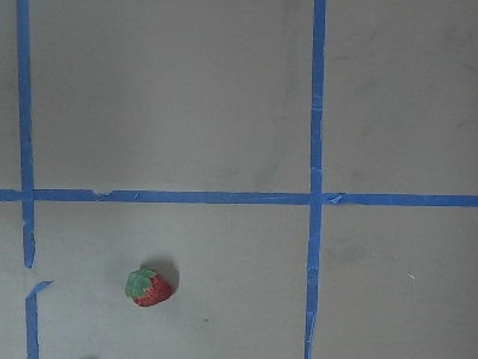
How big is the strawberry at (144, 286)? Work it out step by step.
Physical size ~ 3.4 cm
Edges: (130, 273), (160, 301)
Size in the image = sqrt((160 - 130)**2 + (301 - 273)**2) = 41 px
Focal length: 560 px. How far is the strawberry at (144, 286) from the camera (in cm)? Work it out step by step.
Depth = focal length * physical size / size in the image = 560 * 3.4 / 41 = 46.4 cm
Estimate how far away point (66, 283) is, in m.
0.487
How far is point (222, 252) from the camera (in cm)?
49.1
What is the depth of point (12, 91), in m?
0.465
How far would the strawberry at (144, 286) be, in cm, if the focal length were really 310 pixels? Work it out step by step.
Depth = focal length * physical size / size in the image = 310 * 3.4 / 41 = 25.7 cm
